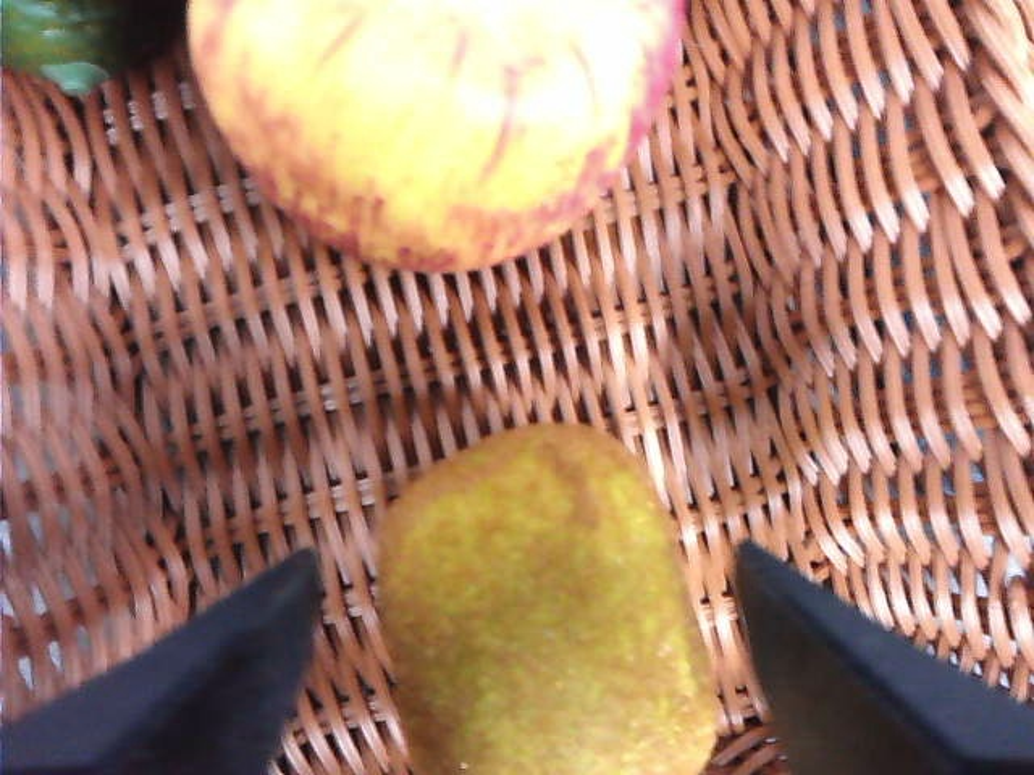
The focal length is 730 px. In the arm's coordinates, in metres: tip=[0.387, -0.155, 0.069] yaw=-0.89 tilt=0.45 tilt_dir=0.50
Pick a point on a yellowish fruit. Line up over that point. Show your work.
Yellowish fruit: at (543, 596)
Spot straight below the gripper: (535, 564)
Offset right in the image ≈ 0.000 m
Offset up in the image ≈ -0.002 m
Image right, in the arm's axes = (cos(yaw), sin(yaw)) = (cos(-0.89), sin(-0.89)) = (0.629, -0.777)
Image up, in the arm's axes = (-sin(yaw), cos(yaw)) = (0.777, 0.629)
Move = offset right × image right + offset up × image up = 0.000 × (0.629, -0.777) + (-0.002) × (0.777, 0.629) = (-0.002, -0.001) m
New position = tip + move = (0.387, -0.155) + (-0.002, -0.001) = (0.385, -0.156) m
Length of the move = √((-0.002)² + (-0.001)²) = 0.002 m
Already lined up (within 0.02 m)? 0.002 < 0.02, so yes
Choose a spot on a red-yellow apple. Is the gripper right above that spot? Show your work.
Red-yellow apple: at (438, 113)
Spot straight below the gripper: (535, 564)
Offset right in the image ≈ -0.015 m
Offset up in the image ≈ 0.060 m
Image right, in the arm's axes = (cos(yaw), sin(yaw)) = (cos(-0.89), sin(-0.89)) = (0.629, -0.777)
Image up, in the arm's axes = (-sin(yaw), cos(yaw)) = (0.777, 0.629)
Move = offset right × image right + offset up × image up = -0.015 × (0.629, -0.777) + 0.060 × (0.777, 0.629) = (0.037, 0.049) m
New position = tip + move = (0.387, -0.155) + (0.037, 0.049) = (0.424, -0.106) m
Length of the move = √(0.037² + 0.049²) = 0.061 m
Lined up (within 0.02 m)? 0.061 ≥ 0.02, so no
